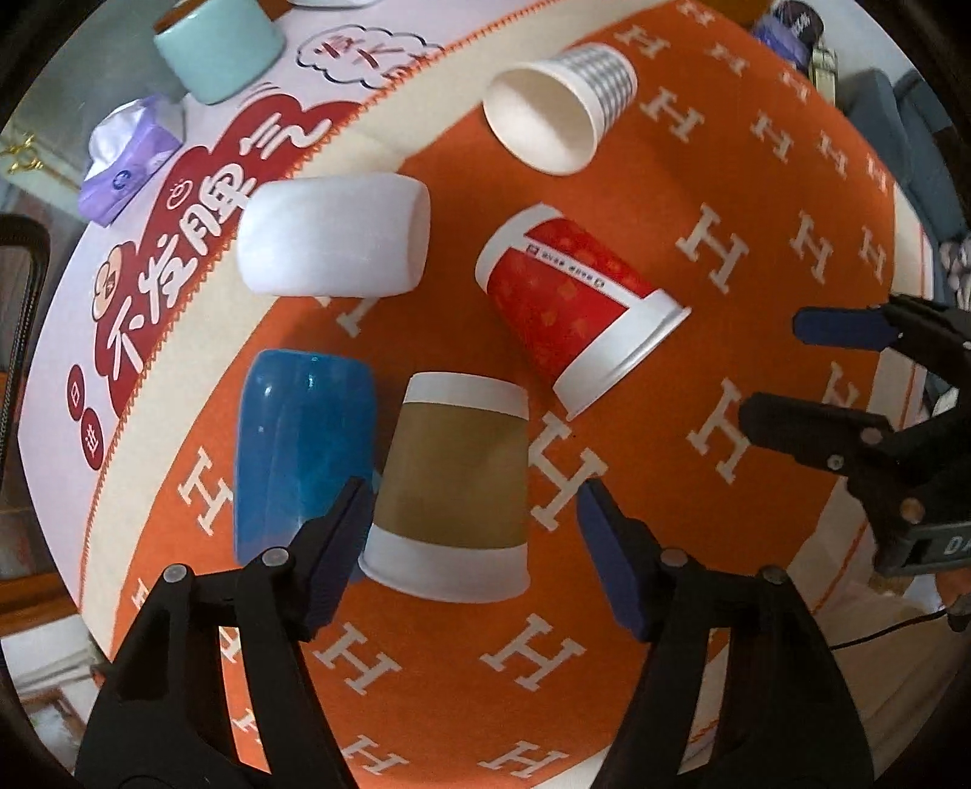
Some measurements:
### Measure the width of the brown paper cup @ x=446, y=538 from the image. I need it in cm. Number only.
5.9

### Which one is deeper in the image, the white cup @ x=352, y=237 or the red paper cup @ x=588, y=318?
white cup

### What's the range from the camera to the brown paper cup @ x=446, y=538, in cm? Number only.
12.6

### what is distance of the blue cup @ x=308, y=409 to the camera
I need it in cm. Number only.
14.5

